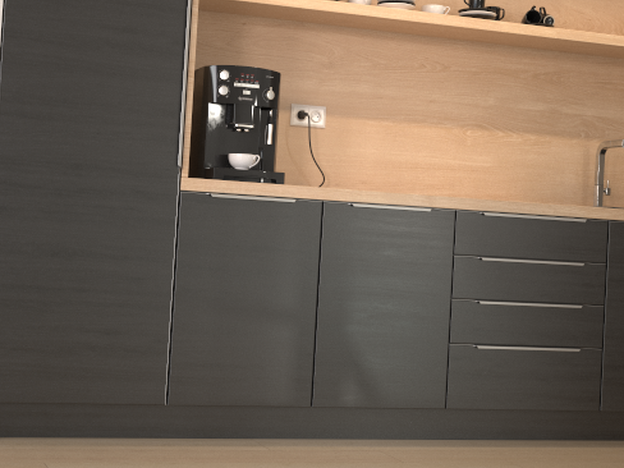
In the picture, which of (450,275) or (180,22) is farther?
(450,275)

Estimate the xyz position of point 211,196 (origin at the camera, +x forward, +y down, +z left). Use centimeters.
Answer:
(368, -12, 33)

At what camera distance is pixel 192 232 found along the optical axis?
366cm

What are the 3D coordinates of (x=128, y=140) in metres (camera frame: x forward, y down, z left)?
(3.57, -0.30, 0.58)

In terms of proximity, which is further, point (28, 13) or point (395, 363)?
point (395, 363)

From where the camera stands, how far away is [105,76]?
353cm

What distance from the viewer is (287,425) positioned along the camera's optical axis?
3850 mm

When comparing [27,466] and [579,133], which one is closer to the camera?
[27,466]

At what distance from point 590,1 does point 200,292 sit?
7.54ft

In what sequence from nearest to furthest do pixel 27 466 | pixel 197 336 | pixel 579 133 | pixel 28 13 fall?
1. pixel 27 466
2. pixel 28 13
3. pixel 197 336
4. pixel 579 133

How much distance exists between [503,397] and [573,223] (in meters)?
0.67

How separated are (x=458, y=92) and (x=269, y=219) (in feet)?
4.26

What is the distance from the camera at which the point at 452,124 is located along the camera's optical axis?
4.68 metres

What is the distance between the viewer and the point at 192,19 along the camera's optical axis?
3639mm

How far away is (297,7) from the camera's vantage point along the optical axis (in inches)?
163

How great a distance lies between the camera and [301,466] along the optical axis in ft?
11.3

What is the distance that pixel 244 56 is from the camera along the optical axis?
433 centimetres

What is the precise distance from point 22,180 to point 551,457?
6.45 feet

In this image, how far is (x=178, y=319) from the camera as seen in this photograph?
12.0 ft

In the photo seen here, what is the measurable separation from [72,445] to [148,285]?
0.55 m

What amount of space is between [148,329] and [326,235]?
2.23ft

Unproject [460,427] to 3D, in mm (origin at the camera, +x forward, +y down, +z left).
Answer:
(4103, 679, -517)

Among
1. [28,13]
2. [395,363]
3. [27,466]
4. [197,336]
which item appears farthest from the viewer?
[395,363]
